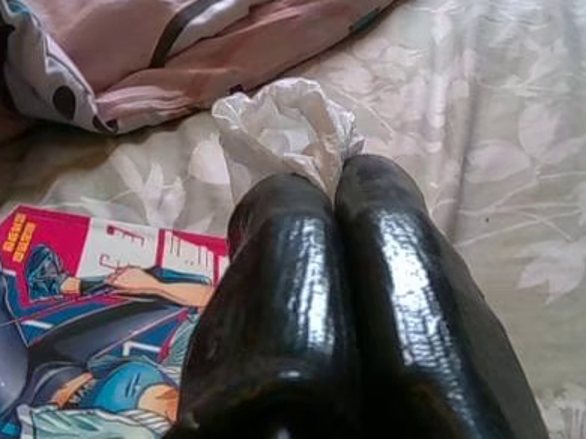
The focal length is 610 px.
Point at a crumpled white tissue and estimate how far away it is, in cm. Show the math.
Location: (289, 122)
Edges: (226, 160), (355, 124)
Span in the image = √((355 - 226)² + (160 - 124)²) = 134 px
Real span ≈ 2.8 cm
Depth = focal length · real span / span in the image = 610 · 2.8 / 134 = 12.7 cm
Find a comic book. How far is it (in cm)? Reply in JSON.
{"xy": [35, 349], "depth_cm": 27.6}
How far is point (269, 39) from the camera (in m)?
0.424
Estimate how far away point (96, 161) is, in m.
0.386
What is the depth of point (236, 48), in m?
0.419
